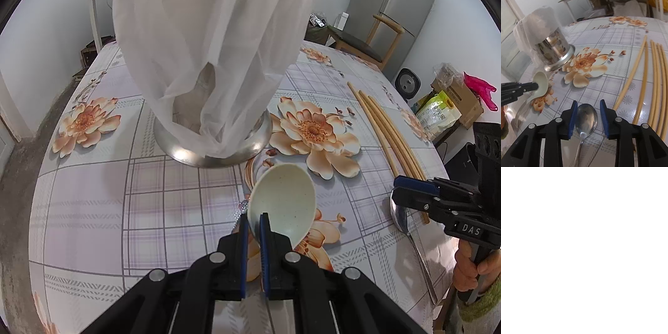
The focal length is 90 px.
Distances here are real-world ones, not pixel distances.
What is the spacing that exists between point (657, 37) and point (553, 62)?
30.3 centimetres

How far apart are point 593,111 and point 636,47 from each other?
17.0 cm

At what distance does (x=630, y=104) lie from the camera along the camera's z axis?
114mm

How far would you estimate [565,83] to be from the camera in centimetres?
18.9

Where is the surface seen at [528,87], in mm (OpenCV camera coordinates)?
(-134, 10, 182)

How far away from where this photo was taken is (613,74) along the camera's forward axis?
154 mm

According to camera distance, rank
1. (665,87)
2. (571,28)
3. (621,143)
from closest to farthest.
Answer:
1. (621,143)
2. (665,87)
3. (571,28)

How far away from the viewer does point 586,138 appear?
0.364 ft

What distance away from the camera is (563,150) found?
4.32 inches

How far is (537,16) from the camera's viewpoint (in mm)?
127

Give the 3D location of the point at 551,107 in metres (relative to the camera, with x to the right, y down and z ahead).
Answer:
(-0.067, 0.049, 0.167)

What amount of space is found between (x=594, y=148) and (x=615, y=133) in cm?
6.1

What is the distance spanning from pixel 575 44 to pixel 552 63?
10.0 centimetres

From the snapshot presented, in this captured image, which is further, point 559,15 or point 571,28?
point 559,15

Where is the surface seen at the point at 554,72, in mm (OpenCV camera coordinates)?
(-80, -28, 228)

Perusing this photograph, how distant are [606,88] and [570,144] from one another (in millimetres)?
108

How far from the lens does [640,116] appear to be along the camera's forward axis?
9.9cm

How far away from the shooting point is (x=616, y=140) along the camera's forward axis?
9.5 centimetres

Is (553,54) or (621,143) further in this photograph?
(553,54)

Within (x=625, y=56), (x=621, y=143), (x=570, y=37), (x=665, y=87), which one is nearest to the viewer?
(x=621, y=143)

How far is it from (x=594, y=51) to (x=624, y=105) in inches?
5.90

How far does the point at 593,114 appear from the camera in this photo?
116mm

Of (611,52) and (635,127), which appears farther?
(611,52)
